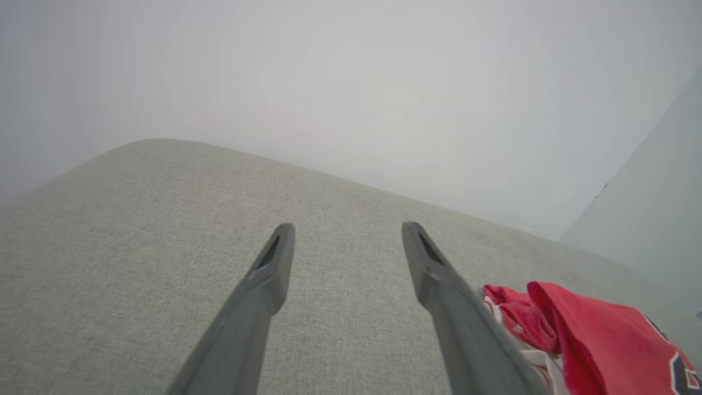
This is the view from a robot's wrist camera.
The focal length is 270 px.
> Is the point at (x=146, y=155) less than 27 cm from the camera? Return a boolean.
False
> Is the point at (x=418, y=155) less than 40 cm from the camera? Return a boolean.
False
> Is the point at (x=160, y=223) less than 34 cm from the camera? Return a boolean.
True
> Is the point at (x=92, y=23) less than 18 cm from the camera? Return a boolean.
False
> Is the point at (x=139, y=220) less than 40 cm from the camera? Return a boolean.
True
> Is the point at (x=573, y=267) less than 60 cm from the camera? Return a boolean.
True
